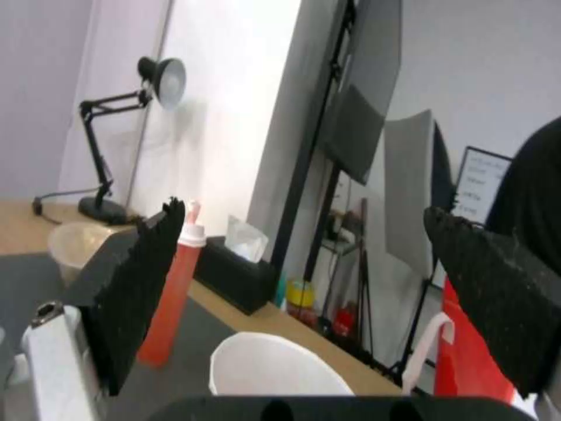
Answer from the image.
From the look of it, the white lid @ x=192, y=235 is 45.6 centimeters from the camera.
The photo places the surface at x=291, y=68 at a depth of 94.4 centimeters.
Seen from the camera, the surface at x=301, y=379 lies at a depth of 47.6 centimeters.
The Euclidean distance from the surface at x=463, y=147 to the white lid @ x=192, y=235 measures 265.7 centimeters.
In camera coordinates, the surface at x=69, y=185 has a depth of 124.7 centimeters.
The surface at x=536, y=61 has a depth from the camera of 222.3 centimeters.
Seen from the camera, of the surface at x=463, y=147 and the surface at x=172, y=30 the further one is the surface at x=463, y=147.
